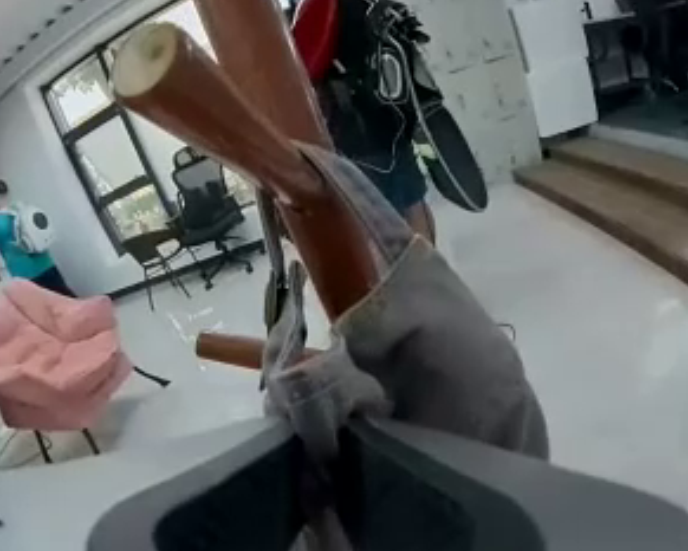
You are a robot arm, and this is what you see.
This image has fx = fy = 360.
Query: Please report the distance between the lens and the point at (348, 22). Give it in cm. A rough figure will do. Use a full sentence.
Result: Measured from the camera, the point at (348, 22) is 105 cm away.
Query: The point at (102, 318) and the point at (100, 10): which one is nearer to the camera? Use a full sentence.
Result: Measured from the camera, the closer of the point at (102, 318) and the point at (100, 10) is the point at (102, 318).
Query: I'd like the distance from the camera to the point at (126, 3). Give it in cm. A rough figure will do. Tell me briefly.
Result: The point at (126, 3) sits 236 cm from the camera.
Query: Report the point-to-point distance between the point at (102, 318) and the point at (228, 415). Give it in cm. A rough figure will do. Use a full sentence.
Result: distance from the point at (102, 318) to the point at (228, 415) is roughly 77 cm
Query: Using depth, how far is the point at (143, 147) from the point at (348, 22) in cm? A rough figure will do. Use a full sentence.
Result: The point at (143, 147) and the point at (348, 22) sit about 303 cm from each other.
